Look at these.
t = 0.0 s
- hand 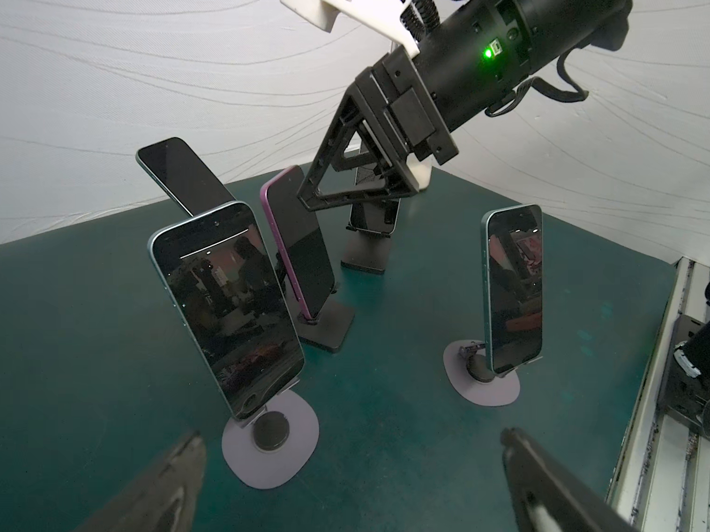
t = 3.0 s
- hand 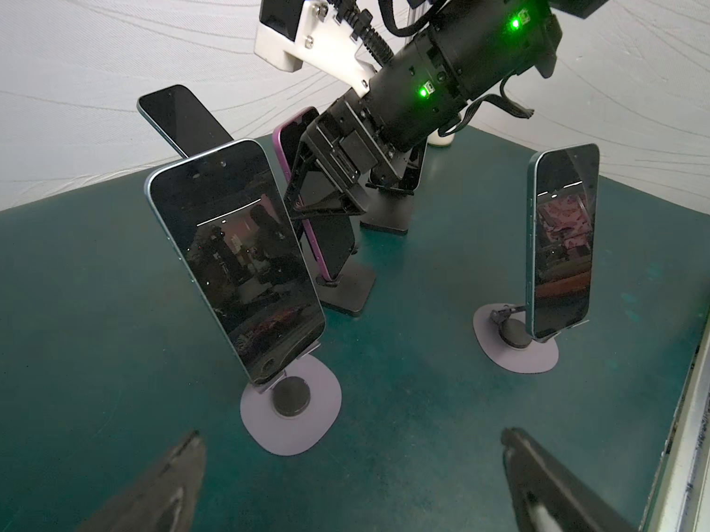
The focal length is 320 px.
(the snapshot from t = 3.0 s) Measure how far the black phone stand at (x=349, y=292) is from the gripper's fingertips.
The separation between the fingertips and the black phone stand at (x=349, y=292) measures 267 mm.
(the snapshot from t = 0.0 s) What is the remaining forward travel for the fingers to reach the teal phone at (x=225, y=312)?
For the fingertips to be even with the teal phone at (x=225, y=312), the arm must advance 123 mm.
